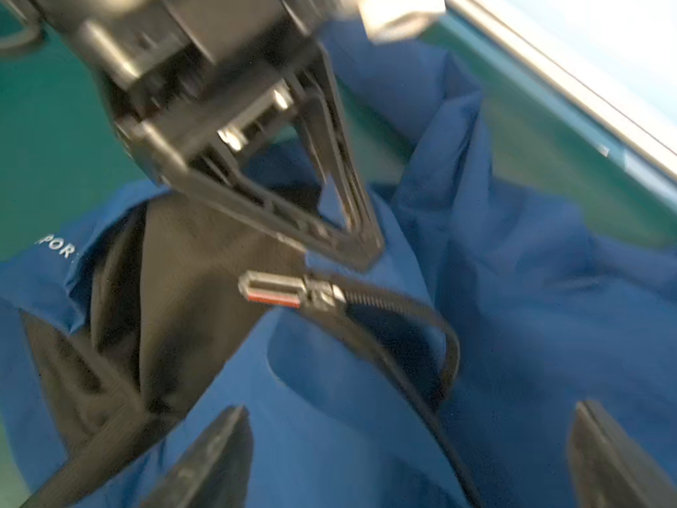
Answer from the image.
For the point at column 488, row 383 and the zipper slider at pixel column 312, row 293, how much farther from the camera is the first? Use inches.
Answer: 6 inches
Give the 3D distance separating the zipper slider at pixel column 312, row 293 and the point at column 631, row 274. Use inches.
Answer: 13 inches
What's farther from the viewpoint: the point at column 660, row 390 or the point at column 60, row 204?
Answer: the point at column 60, row 204
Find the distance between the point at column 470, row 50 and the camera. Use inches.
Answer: 22 inches
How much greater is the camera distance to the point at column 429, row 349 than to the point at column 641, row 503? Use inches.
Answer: 5 inches
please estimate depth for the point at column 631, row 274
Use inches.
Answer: 15 inches
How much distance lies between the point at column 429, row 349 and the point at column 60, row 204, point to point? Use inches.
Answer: 14 inches
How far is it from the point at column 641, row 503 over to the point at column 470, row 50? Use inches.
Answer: 23 inches
